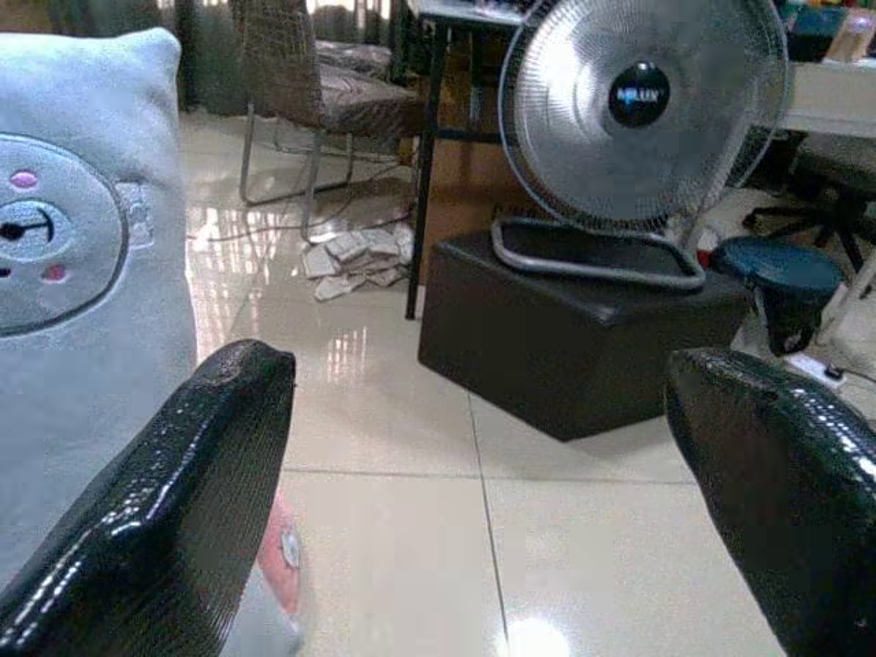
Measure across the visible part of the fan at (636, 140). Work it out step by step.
Real size: about 42.8 cm
Edge pixels: (501, 134), (765, 147)
Apparent size = sqrt((765 - 501)^2 + (147 - 134)^2) = 264 px
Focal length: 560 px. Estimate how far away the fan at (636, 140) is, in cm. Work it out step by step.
Depth = focal length * real size / apparent size = 560 * 42.8 / 264 = 90.8 cm
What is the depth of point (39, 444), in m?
0.244
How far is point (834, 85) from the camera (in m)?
1.085
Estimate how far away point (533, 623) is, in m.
0.794
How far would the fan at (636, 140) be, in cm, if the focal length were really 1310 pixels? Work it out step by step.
Depth = focal length * real size / apparent size = 1310 * 42.8 / 264 = 212.4 cm
